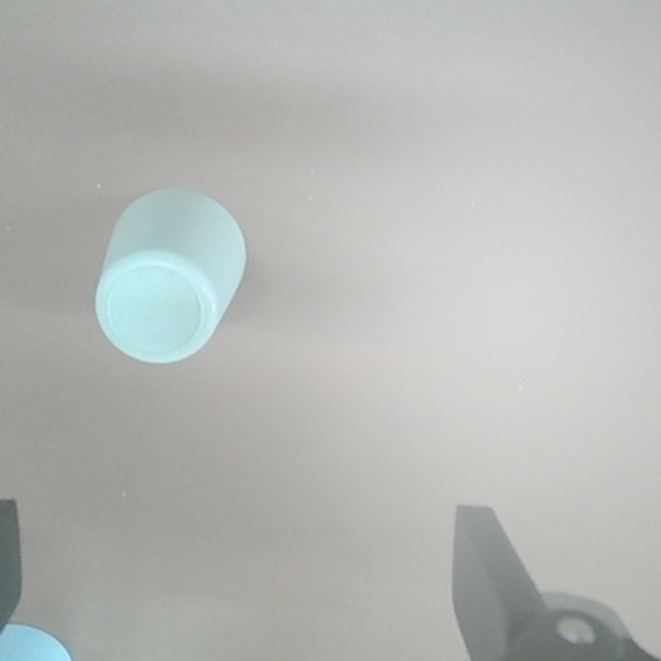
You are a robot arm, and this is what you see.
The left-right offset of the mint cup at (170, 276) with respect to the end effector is 4.2 cm to the left.
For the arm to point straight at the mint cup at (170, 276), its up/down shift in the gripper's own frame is 3.0 cm up.
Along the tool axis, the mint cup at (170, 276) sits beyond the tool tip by 17.3 cm.
